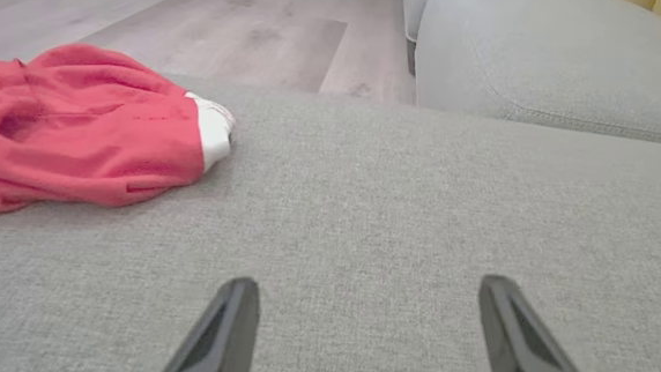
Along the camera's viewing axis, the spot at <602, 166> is 37.5 centimeters out.
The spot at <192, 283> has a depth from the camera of 23.0 centimeters.
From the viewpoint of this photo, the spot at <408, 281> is 24.2 centimeters away.
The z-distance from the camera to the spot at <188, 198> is 28.8 centimeters.
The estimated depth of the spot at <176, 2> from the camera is 241.0 centimeters.
